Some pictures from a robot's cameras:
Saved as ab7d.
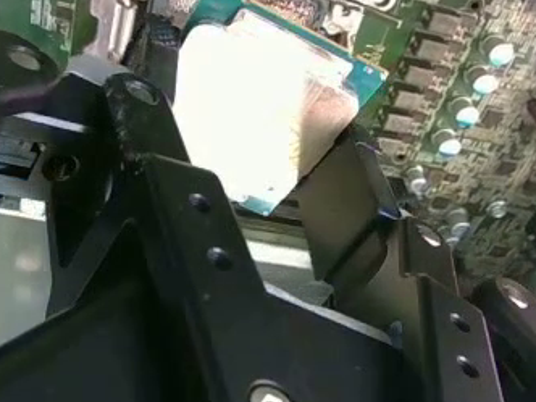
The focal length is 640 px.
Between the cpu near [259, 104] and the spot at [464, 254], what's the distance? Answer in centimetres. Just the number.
18.5

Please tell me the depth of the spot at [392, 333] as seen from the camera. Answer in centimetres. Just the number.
9.9

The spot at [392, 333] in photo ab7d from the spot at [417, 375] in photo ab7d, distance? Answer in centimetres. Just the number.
1.3

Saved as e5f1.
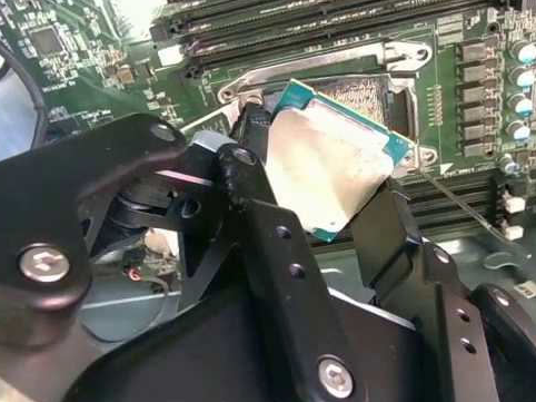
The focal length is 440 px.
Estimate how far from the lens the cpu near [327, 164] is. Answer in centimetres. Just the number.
14.1

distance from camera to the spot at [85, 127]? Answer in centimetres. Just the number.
23.2

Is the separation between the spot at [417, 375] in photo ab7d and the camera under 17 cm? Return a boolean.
True

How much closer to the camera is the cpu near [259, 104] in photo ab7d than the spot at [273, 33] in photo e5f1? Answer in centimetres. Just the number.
5.5

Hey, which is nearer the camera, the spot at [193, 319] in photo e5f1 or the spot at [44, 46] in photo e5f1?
spot at [193, 319] in photo e5f1

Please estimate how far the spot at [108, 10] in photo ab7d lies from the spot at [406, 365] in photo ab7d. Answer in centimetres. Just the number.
15.6

